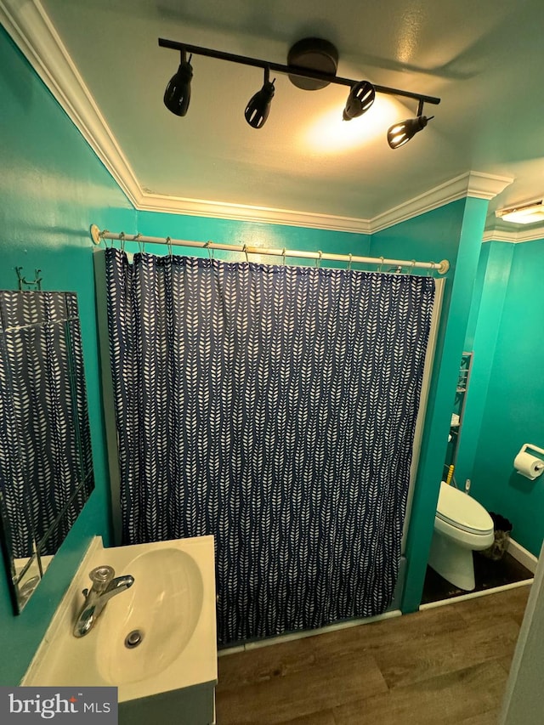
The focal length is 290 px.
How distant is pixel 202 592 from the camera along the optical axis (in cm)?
102

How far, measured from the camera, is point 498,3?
0.62 m

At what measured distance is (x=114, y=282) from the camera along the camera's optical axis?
43.3 inches

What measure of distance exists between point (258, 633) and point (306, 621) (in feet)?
0.89

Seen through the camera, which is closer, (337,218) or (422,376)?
(422,376)

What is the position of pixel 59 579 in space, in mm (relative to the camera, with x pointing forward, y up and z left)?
(876, -663, 651)

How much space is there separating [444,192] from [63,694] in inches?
90.3

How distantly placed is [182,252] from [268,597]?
2.19 metres

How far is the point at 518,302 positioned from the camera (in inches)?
85.0

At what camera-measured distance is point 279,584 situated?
1.53 m

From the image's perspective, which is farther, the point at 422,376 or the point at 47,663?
the point at 422,376

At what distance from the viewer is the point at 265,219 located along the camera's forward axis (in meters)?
2.01

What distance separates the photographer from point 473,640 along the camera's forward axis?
1630 mm

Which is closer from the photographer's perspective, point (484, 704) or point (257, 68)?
point (257, 68)

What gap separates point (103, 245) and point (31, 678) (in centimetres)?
138

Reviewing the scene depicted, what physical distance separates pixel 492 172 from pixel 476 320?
4.09 ft

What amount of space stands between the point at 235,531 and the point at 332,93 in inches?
70.3

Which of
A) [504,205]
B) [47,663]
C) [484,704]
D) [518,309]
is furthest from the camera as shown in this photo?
[518,309]

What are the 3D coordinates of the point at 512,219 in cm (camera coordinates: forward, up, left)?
(175, 87, -147)

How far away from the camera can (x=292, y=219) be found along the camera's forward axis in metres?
2.01

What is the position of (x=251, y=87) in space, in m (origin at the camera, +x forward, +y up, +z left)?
(0.89, 0.85, 0.06)

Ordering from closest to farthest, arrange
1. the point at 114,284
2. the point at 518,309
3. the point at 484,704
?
the point at 114,284 < the point at 484,704 < the point at 518,309

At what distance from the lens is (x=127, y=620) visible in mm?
1010
